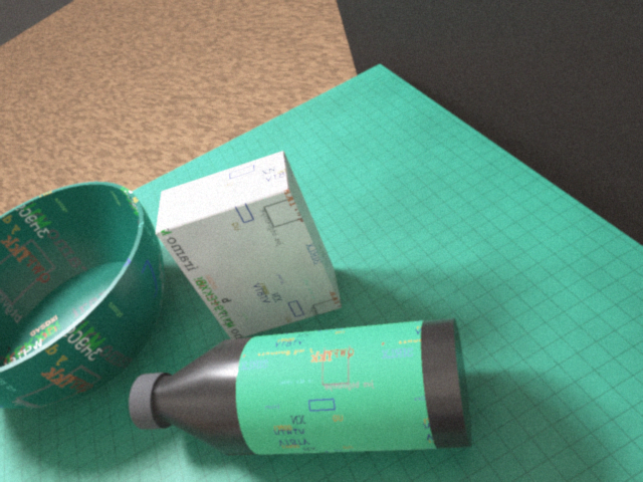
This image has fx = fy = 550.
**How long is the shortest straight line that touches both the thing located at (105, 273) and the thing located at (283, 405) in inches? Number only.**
1.4

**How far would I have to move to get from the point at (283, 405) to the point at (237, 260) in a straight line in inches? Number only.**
3.6

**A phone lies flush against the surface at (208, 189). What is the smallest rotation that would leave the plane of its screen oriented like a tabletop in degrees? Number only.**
0

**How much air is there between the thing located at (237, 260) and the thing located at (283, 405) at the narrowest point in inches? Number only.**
1.3

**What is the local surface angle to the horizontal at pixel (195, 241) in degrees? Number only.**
90

